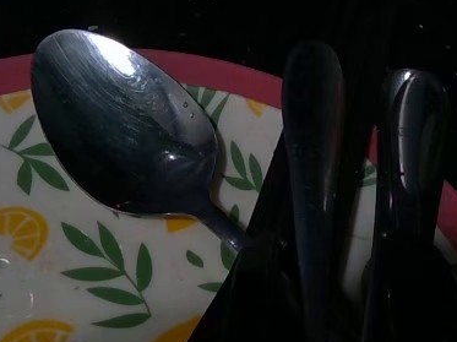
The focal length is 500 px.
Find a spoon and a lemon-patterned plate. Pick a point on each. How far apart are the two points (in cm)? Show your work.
Spoon: at (134, 139), depth ≈ 13.7 cm
Lemon-patterned plate: at (47, 309), depth ≈ 12.0 cm
Difference across the image ≈ 4.6 cm
Depth difference = 13.7 - 12.0 = 1.7 cm
Straight-line distance = √(difference across the image² + depth difference²) = √(4.6² + 1.7²) = 4.9 cm
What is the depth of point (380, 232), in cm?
12.5
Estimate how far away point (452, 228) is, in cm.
13.5
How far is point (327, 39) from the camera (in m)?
0.200
